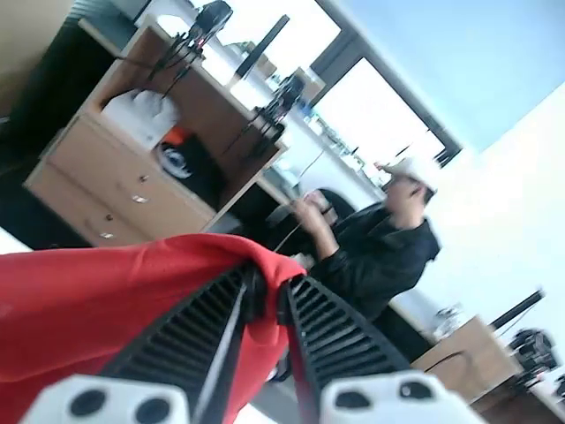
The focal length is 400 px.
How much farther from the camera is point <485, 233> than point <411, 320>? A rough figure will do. 57 centimetres
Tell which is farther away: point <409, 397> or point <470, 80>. point <470, 80>
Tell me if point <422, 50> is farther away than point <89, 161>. yes
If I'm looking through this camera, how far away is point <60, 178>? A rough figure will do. 129 centimetres
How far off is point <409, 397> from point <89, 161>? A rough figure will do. 136 centimetres
